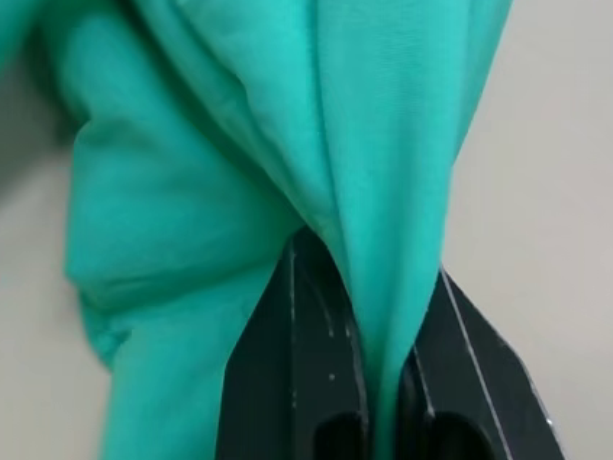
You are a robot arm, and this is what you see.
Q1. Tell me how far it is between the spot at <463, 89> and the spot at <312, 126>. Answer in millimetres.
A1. 20 mm

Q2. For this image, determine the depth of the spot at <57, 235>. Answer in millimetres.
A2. Roughly 113 mm.

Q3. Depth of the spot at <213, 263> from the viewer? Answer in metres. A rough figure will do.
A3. 0.10 m or so.

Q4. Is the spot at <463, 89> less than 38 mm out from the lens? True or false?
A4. false

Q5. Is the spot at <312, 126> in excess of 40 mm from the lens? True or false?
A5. true

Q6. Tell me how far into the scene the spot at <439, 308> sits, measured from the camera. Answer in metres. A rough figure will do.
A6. The spot at <439, 308> sits about 0.07 m away.

